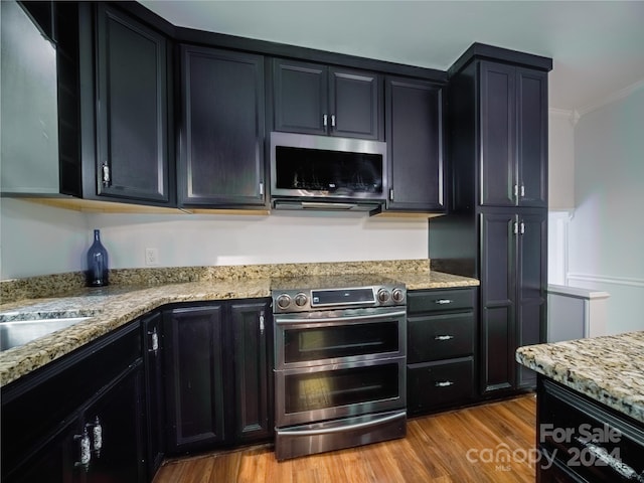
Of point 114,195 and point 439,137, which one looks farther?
point 439,137

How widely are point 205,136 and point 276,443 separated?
1.87m

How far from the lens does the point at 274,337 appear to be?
1523 mm

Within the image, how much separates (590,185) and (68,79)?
4.31 meters

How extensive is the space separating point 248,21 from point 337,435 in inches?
98.2

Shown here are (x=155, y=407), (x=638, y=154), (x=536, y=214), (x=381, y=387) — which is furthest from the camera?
(x=638, y=154)

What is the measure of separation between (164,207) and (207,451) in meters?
1.46

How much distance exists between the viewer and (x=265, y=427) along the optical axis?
156 cm

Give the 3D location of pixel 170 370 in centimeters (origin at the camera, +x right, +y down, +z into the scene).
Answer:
(-82, 70, 145)

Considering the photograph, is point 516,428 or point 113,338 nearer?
point 113,338

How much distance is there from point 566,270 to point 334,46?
11.3 feet

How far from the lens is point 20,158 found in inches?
46.9

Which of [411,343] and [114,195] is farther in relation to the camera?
[411,343]

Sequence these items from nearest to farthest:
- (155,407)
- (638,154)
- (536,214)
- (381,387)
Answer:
(155,407), (381,387), (536,214), (638,154)

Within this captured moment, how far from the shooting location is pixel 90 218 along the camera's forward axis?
1850mm

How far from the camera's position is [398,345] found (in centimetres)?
168

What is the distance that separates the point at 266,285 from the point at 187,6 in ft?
5.42

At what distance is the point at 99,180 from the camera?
1.36m

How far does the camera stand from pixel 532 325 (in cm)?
201

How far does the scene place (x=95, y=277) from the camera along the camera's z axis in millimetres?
1738

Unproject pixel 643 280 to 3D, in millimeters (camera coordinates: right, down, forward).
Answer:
(2871, 346, 2402)

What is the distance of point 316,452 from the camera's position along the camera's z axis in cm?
154

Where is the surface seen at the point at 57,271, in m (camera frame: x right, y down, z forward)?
(-1.57, 0.18, 1.60)
